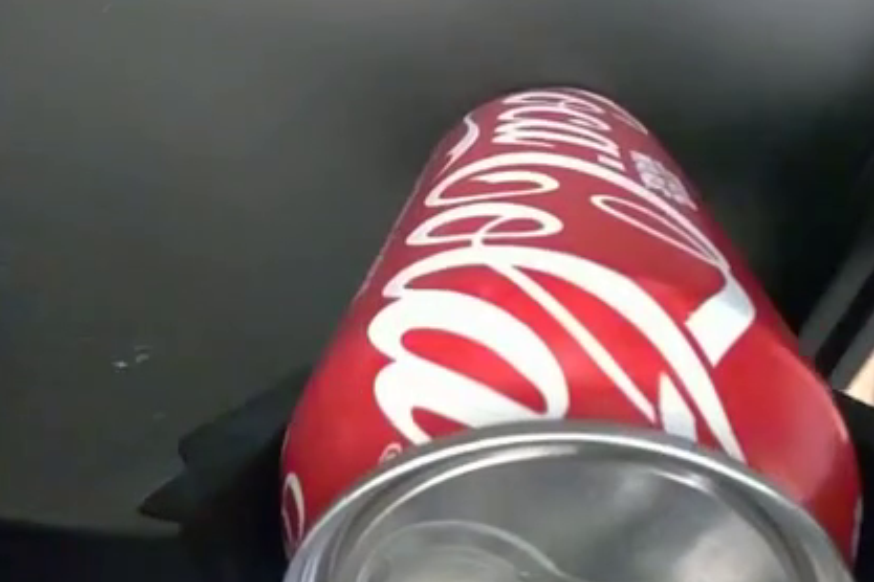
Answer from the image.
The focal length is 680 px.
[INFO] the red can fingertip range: 5 cm.
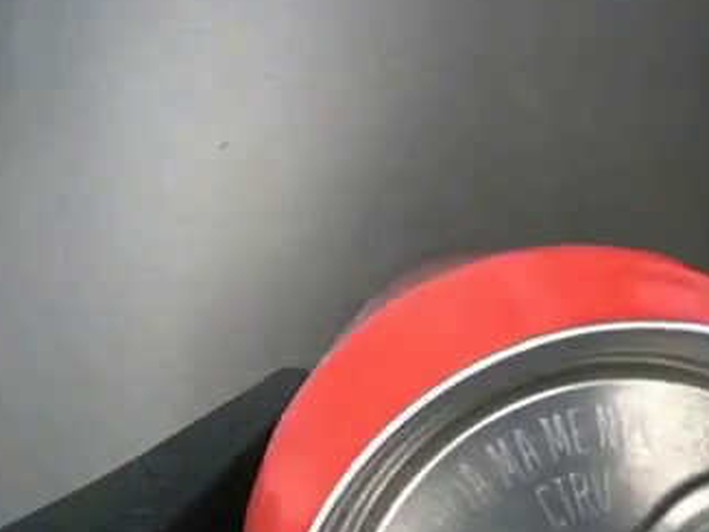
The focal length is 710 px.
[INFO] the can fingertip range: 6 cm.
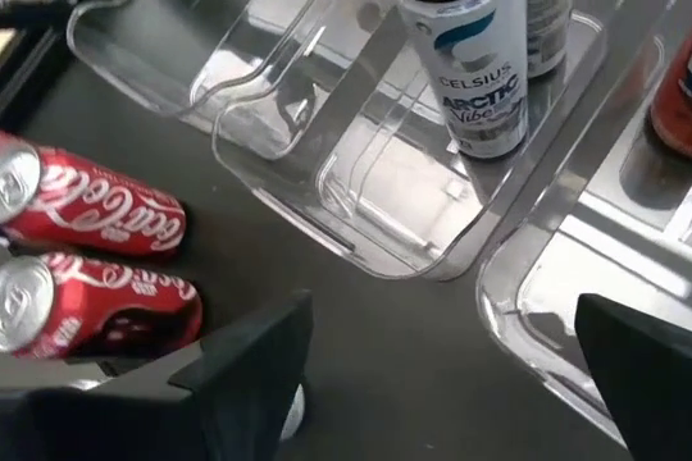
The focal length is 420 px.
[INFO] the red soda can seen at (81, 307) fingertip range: 25 cm.
